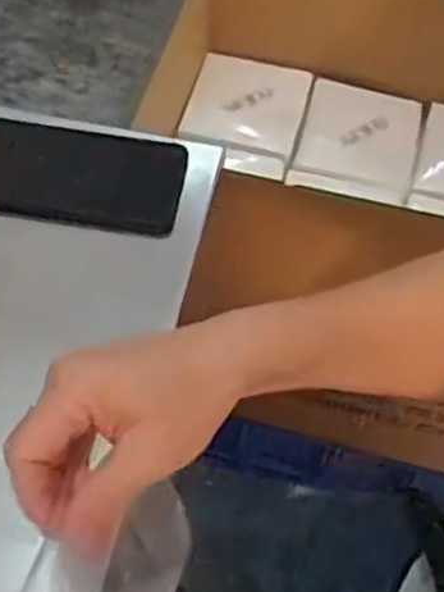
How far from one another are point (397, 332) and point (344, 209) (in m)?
0.265

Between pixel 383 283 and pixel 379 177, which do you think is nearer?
pixel 383 283

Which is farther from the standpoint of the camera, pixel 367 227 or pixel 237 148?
pixel 237 148

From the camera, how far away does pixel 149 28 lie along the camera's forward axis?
1.739 m

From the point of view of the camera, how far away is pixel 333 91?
906 millimetres

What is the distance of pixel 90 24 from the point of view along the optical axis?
1.760 meters

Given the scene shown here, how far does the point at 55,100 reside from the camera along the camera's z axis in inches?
64.19

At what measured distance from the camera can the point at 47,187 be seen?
2.064 feet

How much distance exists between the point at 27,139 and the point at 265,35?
1.176 feet

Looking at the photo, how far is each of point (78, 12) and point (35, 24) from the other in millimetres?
98

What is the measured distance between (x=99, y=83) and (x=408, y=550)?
125.9cm

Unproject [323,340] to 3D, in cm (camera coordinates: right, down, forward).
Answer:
(4.9, 2.2, 41.1)

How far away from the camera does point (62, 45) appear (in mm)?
1755

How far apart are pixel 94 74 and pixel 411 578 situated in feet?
4.273

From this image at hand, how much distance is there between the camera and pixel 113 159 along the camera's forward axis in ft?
2.085

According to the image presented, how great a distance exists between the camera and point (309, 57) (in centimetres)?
90.5

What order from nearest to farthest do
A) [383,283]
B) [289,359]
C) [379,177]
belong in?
[289,359] < [383,283] < [379,177]

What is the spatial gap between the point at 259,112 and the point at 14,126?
12.72 inches

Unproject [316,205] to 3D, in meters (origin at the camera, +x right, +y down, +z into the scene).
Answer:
(0.075, -0.072, 0.678)

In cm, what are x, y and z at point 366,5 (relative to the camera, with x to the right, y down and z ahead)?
(14.0, -28.2, 83.8)

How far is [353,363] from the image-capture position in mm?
428

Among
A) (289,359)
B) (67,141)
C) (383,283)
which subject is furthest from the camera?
(67,141)

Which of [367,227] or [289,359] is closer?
[289,359]
